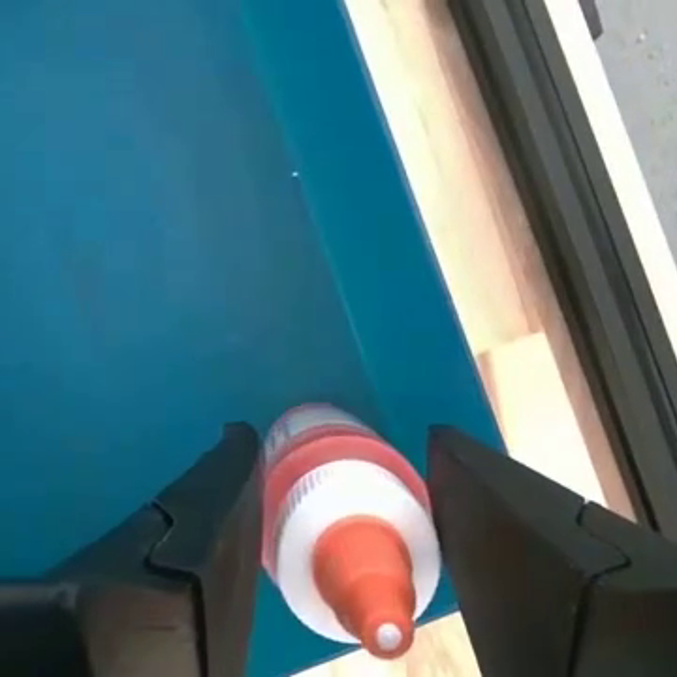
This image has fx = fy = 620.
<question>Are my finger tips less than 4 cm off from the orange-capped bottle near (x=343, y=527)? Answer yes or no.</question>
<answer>Yes.</answer>
